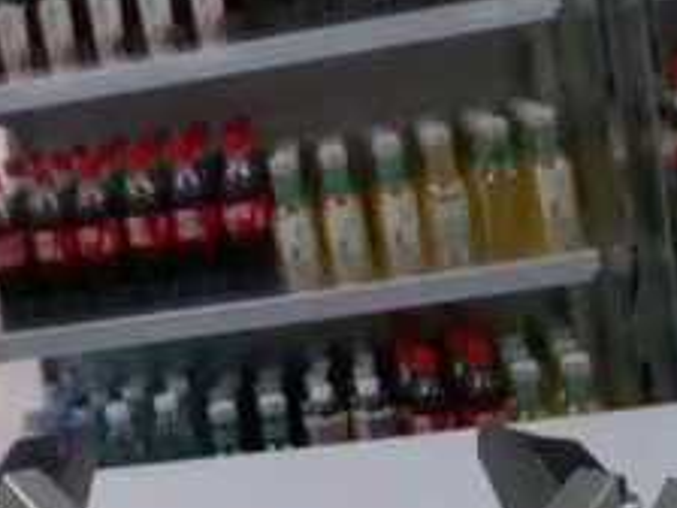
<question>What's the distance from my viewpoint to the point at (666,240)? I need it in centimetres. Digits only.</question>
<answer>130.3</answer>
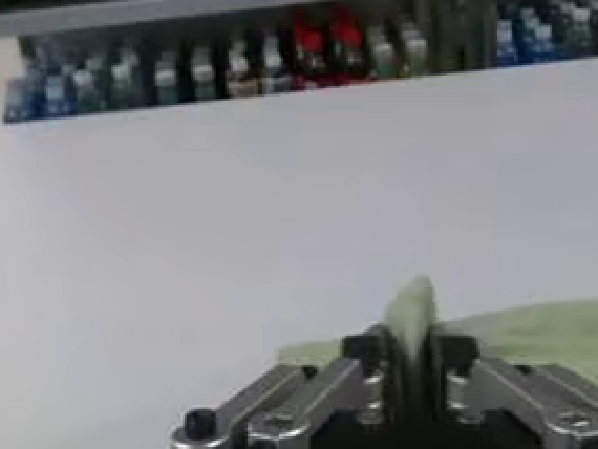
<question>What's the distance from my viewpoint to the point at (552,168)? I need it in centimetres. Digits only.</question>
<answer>41.5</answer>
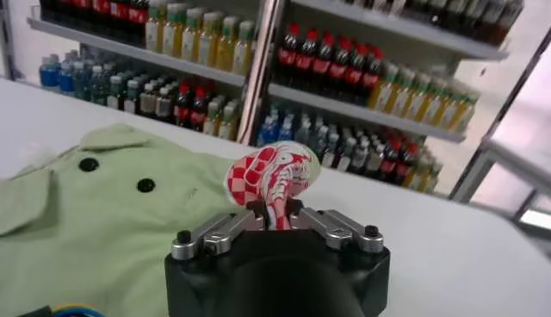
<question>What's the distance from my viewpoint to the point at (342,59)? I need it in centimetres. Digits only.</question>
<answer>114.9</answer>
